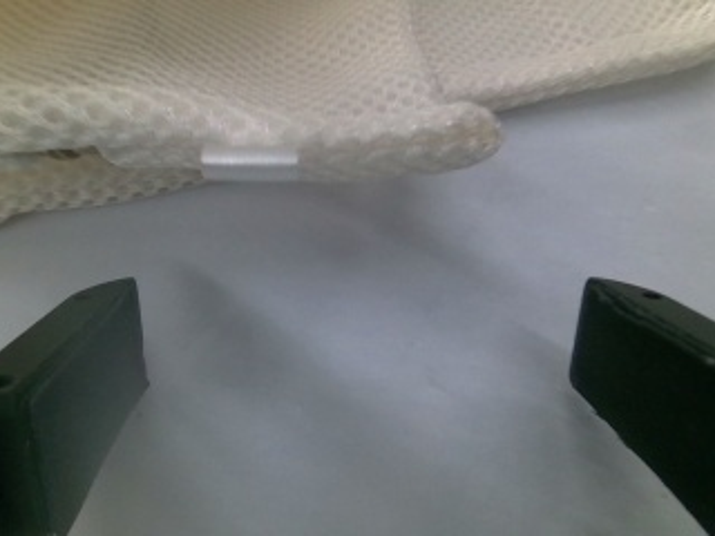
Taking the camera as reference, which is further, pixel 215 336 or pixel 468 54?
pixel 468 54

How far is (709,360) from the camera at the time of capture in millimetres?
67

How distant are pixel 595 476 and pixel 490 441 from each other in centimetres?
2.1

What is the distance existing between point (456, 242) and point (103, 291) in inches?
3.23

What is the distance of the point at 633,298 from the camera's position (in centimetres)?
8.2

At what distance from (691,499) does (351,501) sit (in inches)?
2.15

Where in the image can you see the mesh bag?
(175,101)

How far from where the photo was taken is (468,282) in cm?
11.9

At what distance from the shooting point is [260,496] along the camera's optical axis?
9.5cm

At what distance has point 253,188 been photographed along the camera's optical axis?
13.0 cm

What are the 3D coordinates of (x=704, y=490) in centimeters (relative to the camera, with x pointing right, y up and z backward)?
(4.6, -3.0, -6.9)

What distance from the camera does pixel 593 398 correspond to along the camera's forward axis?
9.4cm

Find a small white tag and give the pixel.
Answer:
(249,161)

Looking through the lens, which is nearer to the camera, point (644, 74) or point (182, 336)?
point (182, 336)

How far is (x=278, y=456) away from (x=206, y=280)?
4.5 cm

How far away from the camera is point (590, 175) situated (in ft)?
0.447

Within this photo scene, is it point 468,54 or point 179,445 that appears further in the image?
point 468,54

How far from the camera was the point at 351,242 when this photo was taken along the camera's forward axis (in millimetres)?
123

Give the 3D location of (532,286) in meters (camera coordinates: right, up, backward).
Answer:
(0.041, -0.004, -0.119)
